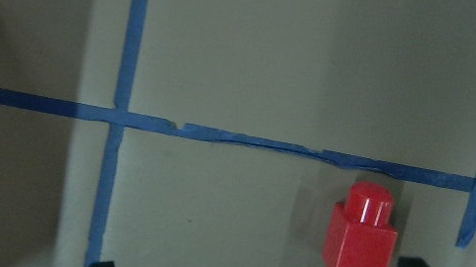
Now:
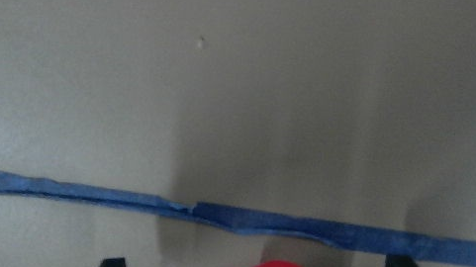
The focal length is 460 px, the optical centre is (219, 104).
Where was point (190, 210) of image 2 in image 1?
[319, 154]
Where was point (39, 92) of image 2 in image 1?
[246, 87]
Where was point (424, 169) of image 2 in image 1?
[441, 136]
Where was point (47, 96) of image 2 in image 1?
[251, 90]
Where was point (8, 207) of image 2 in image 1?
[220, 149]
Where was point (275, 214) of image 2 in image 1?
[364, 158]
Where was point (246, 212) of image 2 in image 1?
[349, 156]
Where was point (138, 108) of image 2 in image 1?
[297, 98]
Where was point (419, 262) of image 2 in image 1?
[438, 188]
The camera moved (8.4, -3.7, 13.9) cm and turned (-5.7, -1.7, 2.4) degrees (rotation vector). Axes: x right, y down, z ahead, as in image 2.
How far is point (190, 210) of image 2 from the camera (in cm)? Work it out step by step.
Same point in image 1: (319, 154)
Lens distortion: small
With the camera's turn undone = (319, 154) rotated by (5.7, 1.7, -2.4) degrees = (334, 104)
Shift in x = 334 - 190 = 144 px
Pixels from centre = 334 - 219 = 115 px
Depth = (focal length * move right - pixels from centre * move ahead) / shift = (460 * 8.4 - 115 * 13.9) / 144 = (3864 - 1598.5) / 144 = 2265.5 / 144 = 15.7 cm
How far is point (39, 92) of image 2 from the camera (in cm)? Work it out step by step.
Same point in image 1: (246, 87)
Lens distortion: small
With the camera's turn undone = (246, 87) rotated by (5.7, 1.7, -2.4) degrees = (258, 39)
Shift in x = 258 - 39 = 219 px
Pixels from centre = 258 - 219 = 39 px
Depth = (focal length * move right - pixels from centre * move ahead) / shift = (460 * 8.4 - 39 * 13.9) / 219 = (3864 - 542.1) / 219 = 3321.9 / 219 = 15.2 cm
